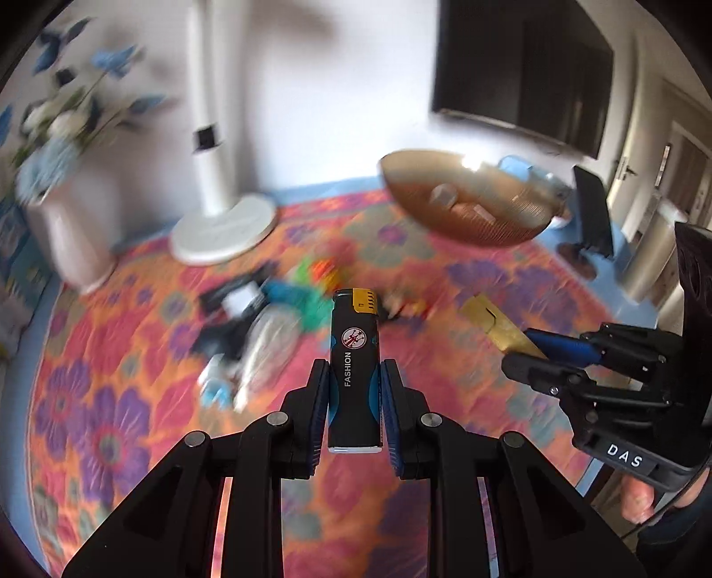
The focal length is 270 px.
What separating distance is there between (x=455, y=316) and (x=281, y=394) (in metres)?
0.18

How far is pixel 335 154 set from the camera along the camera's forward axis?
0.46 meters

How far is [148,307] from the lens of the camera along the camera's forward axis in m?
0.24

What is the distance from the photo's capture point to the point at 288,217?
0.37m

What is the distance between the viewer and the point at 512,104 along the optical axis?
396 mm

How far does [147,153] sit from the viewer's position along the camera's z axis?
0.30 meters

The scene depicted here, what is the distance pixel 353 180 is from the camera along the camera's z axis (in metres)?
0.48

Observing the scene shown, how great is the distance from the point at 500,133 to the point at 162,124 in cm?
76.3

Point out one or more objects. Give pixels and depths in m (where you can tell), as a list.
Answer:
- brown ribbed bowl (467, 209)
- dark screen (521, 67)
- gold lighter (494, 323): 0.153 m
- clear bottle (276, 320)

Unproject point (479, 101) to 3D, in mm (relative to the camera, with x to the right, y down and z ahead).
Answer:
(236, -365, 372)

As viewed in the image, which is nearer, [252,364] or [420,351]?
[252,364]

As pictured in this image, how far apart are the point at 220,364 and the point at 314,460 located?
14.9 cm

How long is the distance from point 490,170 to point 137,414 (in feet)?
1.99

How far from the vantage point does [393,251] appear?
32.8 cm

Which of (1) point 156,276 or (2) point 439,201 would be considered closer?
(1) point 156,276

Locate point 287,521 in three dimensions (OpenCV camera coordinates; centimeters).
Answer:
(-4.2, 14.4, 12.8)

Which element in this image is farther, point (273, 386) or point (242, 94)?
point (242, 94)

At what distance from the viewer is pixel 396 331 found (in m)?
0.24
